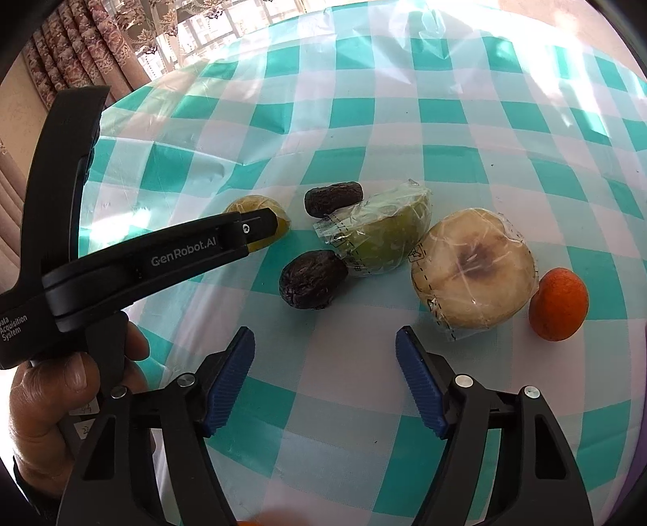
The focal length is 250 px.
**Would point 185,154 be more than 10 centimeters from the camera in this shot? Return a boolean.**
True

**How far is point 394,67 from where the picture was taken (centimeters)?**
26 centimeters.

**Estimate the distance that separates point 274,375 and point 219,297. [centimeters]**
8 centimeters.

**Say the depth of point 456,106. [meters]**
0.23 meters.

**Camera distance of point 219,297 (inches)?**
7 inches.

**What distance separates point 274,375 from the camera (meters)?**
0.13 meters.

